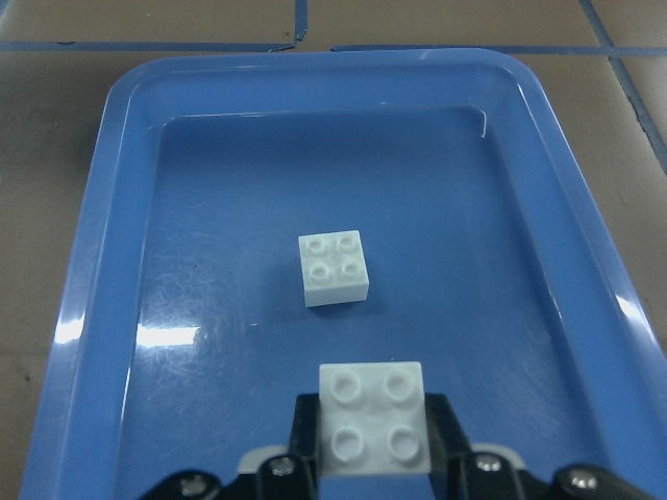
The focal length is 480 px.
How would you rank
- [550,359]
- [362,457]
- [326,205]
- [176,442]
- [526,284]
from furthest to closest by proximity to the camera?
[326,205] > [526,284] > [550,359] > [176,442] > [362,457]

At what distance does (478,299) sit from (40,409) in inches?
8.16

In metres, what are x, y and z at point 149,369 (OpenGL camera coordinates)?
(-0.089, -0.057, -0.232)

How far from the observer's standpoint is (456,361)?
0.238 m

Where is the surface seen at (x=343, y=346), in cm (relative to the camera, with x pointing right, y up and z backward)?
(0.4, -4.8, -24.0)

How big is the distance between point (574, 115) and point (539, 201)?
101 millimetres

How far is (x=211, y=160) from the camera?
303 millimetres

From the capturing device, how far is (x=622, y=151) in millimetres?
318

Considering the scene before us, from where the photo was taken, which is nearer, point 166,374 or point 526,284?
point 166,374

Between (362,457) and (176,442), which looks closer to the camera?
(362,457)

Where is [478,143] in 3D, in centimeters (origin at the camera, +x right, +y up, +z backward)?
(9.3, 7.0, -31.6)

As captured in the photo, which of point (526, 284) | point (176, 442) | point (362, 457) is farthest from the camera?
point (526, 284)

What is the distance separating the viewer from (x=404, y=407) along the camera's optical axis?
0.146m

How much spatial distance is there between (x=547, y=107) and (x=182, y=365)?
253 millimetres

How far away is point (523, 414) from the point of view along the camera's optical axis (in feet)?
0.740

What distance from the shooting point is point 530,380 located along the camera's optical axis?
0.234 m

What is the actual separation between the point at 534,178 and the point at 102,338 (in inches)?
9.67

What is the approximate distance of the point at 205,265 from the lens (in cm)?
26.3

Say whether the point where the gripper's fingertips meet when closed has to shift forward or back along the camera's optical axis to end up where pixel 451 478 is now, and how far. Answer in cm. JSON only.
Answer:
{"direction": "back", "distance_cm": 3.9}

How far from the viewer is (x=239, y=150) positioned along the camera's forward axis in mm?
308

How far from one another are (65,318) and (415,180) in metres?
0.202

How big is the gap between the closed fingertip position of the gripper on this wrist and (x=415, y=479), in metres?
0.069

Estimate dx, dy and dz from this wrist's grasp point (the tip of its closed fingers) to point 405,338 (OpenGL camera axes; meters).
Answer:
(0.024, 0.013, -0.084)

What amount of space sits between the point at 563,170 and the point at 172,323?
0.729 ft

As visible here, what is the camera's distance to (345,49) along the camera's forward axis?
14.43 inches

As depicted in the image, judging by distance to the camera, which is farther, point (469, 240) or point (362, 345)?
point (469, 240)

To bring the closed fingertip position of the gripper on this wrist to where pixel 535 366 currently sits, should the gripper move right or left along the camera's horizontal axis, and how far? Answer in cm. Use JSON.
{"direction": "right", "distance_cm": 8.6}
